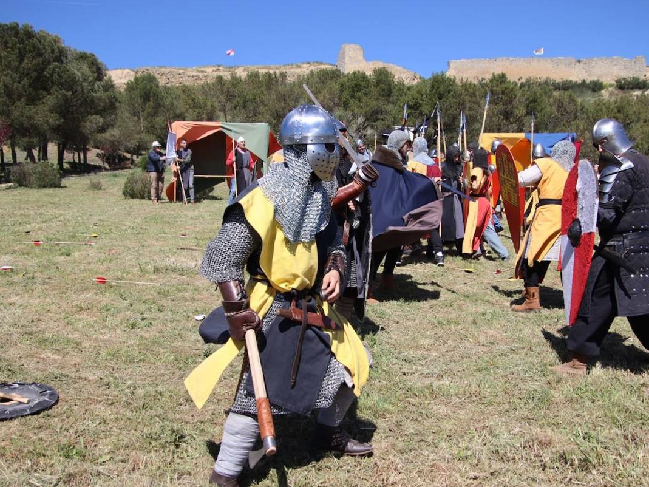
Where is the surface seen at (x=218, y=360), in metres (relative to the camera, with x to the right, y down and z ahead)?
(-0.47, 0.52, 2.42)

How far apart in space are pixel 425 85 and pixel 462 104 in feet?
11.7

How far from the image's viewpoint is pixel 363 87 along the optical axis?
3199 centimetres

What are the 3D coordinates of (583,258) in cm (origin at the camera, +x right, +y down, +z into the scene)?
(182, 11, 380)

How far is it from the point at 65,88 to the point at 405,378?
2476 centimetres

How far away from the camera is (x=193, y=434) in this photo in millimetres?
3112

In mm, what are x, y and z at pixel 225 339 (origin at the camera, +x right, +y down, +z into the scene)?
(-465, 453, 2575)

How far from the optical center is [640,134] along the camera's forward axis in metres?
24.0

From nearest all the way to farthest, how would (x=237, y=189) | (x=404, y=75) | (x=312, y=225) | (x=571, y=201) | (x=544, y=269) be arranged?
(x=312, y=225), (x=571, y=201), (x=544, y=269), (x=237, y=189), (x=404, y=75)

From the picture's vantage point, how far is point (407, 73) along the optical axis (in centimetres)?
6421

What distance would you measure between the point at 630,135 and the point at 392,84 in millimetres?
14011

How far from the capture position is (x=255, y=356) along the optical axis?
7.45ft

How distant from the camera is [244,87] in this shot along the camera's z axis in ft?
118

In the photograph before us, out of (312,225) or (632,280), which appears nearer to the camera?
(312,225)

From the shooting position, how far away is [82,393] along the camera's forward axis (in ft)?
11.8

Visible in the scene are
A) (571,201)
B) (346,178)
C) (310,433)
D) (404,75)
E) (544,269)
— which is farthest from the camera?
(404,75)

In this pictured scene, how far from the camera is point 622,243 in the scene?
3.75 metres

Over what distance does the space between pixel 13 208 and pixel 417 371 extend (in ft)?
36.5

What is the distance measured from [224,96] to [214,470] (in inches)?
1402

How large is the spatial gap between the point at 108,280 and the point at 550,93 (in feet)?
101

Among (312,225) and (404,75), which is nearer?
(312,225)

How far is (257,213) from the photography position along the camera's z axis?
233cm
